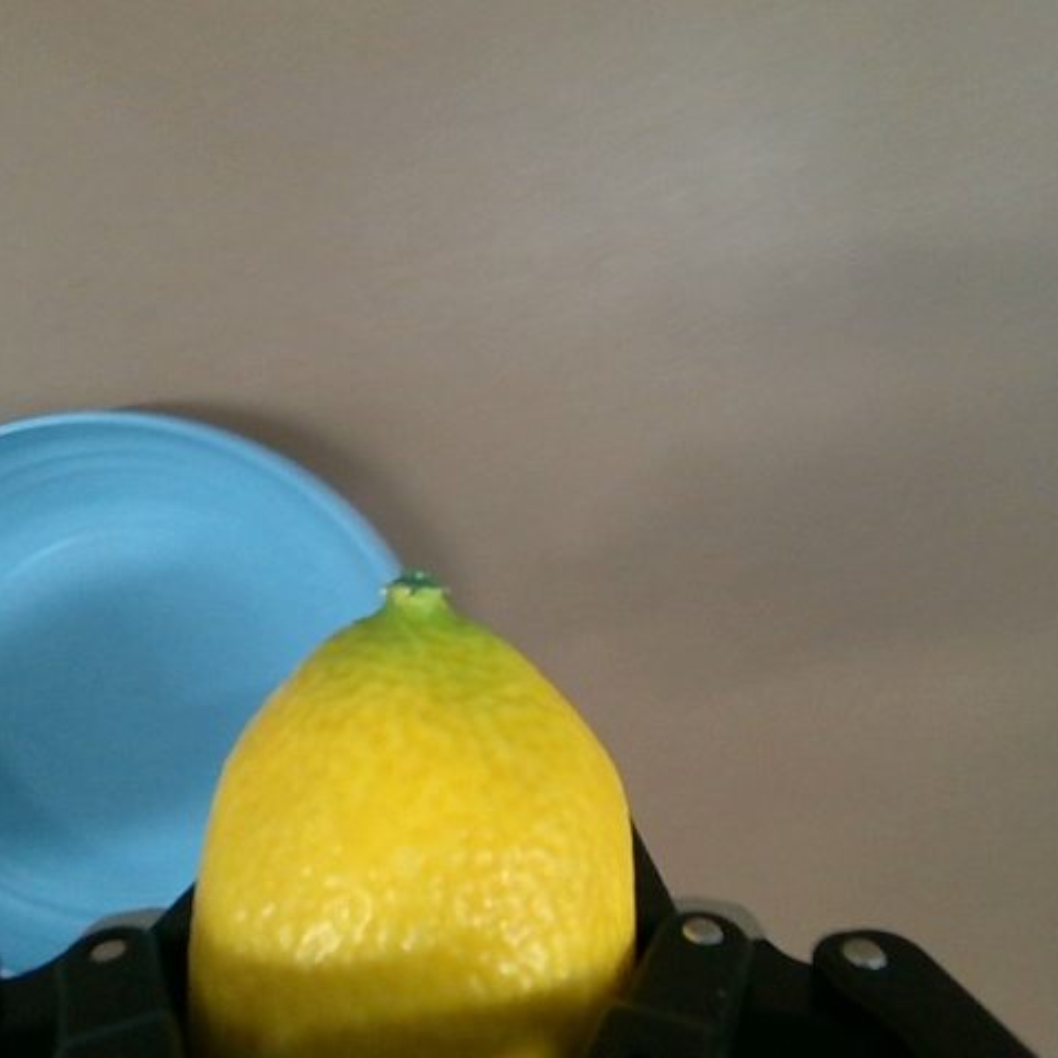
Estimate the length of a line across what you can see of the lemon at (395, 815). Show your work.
True size ≈ 6.0 cm
Endpoints: (212, 815), (629, 815)
Apparent size = 629 - 212 = 417 px
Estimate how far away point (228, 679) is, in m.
0.291
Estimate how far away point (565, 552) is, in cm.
30.8
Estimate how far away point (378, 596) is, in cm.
28.2
